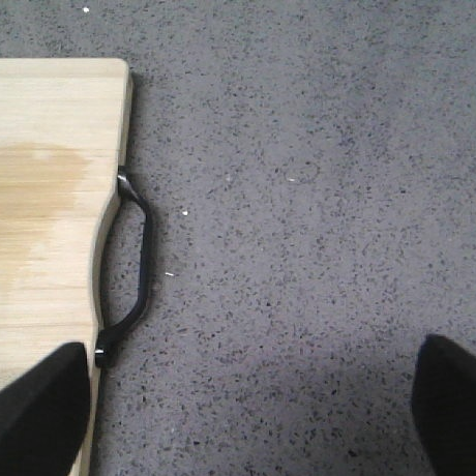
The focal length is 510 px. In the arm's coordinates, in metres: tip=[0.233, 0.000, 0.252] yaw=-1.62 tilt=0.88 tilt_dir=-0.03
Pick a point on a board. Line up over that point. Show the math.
Board: at (26, 134)
Where the gripper would land: (269, 451)
Gap right in the picture ≈ -0.135 m
Gap up in the picture ≈ 0.173 m
Picture right, in the arm's axes = (cos(yaw), sin(yaw)) = (cos(-1.62), sin(-1.62)) = (-0.049, -0.999)
Picture up, in the arm's axes = (-sin(yaw), cos(yaw)) = (0.999, -0.049)
Move = gap right × picture right + gap up × picture up = -0.135 × (-0.049, -0.999) + 0.173 × (0.999, -0.049) = (0.179, 0.126) m
Target = tip + move = (0.233, 0.000) + (0.179, 0.126) = (0.412, 0.126) m
Distance to move = √(0.179² + 0.126²) = 0.219 m
Lined up before moving (within 0.02 m)? 0.219 ≥ 0.02, so no
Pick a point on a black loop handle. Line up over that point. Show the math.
Black loop handle: at (109, 335)
Where the gripper would land: (269, 451)
Gap right in the picture ≈ -0.076 m
Gap up in the picture ≈ 0.052 m
Picture right, in the arm's axes = (cos(yaw), sin(yaw)) = (cos(-1.62), sin(-1.62)) = (-0.049, -0.999)
Picture up, in the arm's axes = (-sin(yaw), cos(yaw)) = (0.999, -0.049)
Move = gap right × picture right + gap up × picture up = -0.076 × (-0.049, -0.999) + 0.052 × (0.999, -0.049) = (0.056, 0.073) m
Target = tip + move = (0.233, 0.000) + (0.056, 0.073) = (0.289, 0.073) m
Distance to move = √(0.056² + 0.073²) = 0.092 m
Lined up before moving (within 0.02 m)? 0.092 ≥ 0.02, so no
